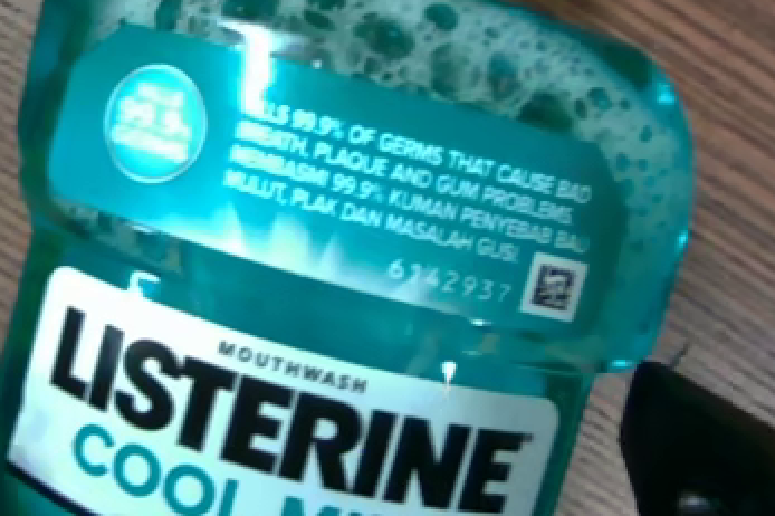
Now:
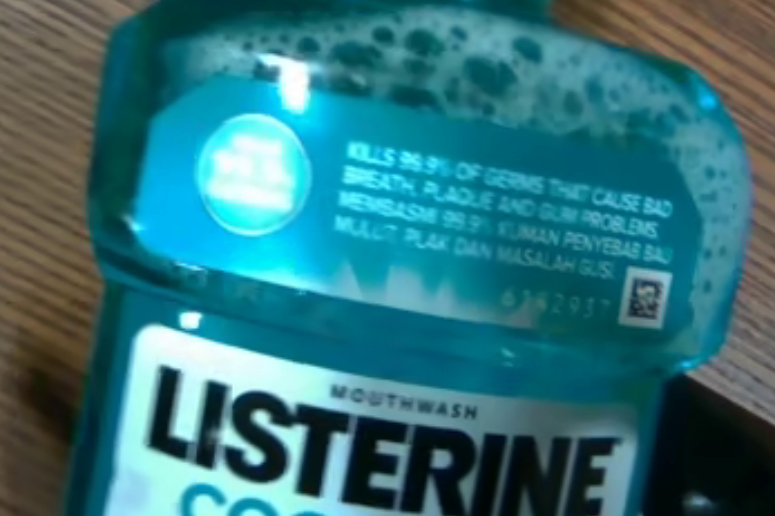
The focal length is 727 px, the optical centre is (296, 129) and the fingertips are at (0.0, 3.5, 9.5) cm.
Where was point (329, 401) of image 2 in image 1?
[216, 357]
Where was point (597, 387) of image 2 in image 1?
[499, 376]
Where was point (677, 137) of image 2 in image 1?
[593, 121]
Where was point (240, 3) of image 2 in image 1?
out of view
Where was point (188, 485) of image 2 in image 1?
[83, 425]
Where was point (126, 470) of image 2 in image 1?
[30, 404]
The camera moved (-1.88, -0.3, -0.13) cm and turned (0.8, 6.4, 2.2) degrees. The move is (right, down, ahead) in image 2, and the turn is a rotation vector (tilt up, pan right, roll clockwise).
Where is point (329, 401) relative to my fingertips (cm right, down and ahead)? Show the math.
Match in image 1: (216, 357)
Lens distortion: small
Corrected for the turn = (216, 357) rotated by (-0.8, -6.4, -2.2) degrees = (141, 377)
Shift in x = 141 - 329 = -188 px
Pixels from centre = 141 - 296 = -155 px
Depth = (focal length * move right - pixels from centre * move ahead) / shift = (727 * (-1.88) - (-155) * (-0.13)) / (-188) = (-1366.76 - 20.15) / (-188) = -1386.91 / (-188) = 7.4 cm
Right of the camera = (x - centre x) * depth / focal length = (329 - 296) * 7.4 / 727 = 0.3 cm
Down from the camera = (y - centre y) * depth / focal length = (401 - 129) * 7.4 / 727 = 2.8 cm
Offset = (right, down, depth) - fingertips = (0.3, 2.8, 7.4) - (0.0, 3.5, 9.5) = (0.3, -0.7, -2.1) cm
If I closed now, would that point be between the fingertips? maybe
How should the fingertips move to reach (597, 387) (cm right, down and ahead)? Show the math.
Match in image 1: (499, 376)
Lens distortion: small
Corrected for the turn = (499, 376) rotated by (-0.8, -6.4, -2.2) degrees = (424, 375)
Shift in x = 424 - 597 = -173 px
Pixels from centre = 424 - 296 = 128 px
Depth = (focal length * move right - pixels from centre * move ahead) / shift = (727 * (-1.88) - 128 * (-0.13)) / (-173) = (-1366.76 - (-16.64)) / (-173) = -1350.12 / (-173) = 7.8 cm
Right of the camera = (x - centre x) * depth / focal length = (597 - 296) * 7.8 / 727 = 3.2 cm
Down from the camera = (y - centre y) * depth / focal length = (387 - 129) * 7.8 / 727 = 2.8 cm
Offset = (right, down, depth) - fingertips = (3.2, 2.8, 7.8) - (0.0, 3.5, 9.5) = (3.2, -0.7, -1.7) cm
If I closed now, would that point be between the fingertips? maybe
